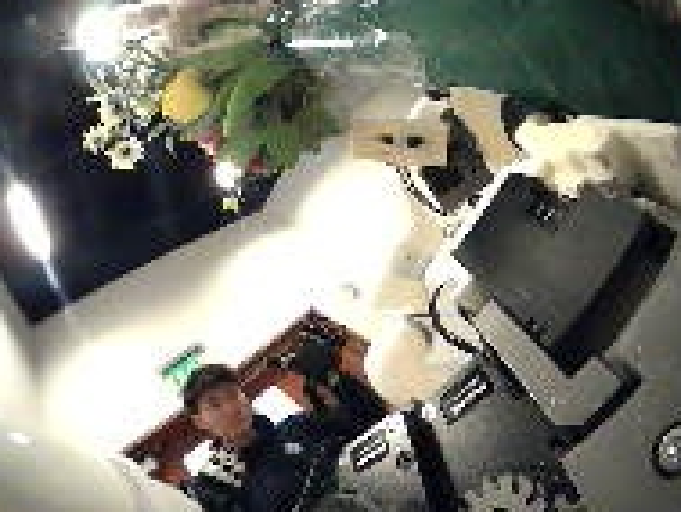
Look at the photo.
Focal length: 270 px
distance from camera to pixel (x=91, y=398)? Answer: 113.8 cm
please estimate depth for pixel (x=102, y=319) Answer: 159.5 cm
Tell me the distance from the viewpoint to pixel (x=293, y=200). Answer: 301.9 cm
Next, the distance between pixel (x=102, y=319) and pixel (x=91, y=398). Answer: 67.5 cm
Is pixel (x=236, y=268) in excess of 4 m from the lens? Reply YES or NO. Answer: NO
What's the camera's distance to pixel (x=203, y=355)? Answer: 159.9 cm
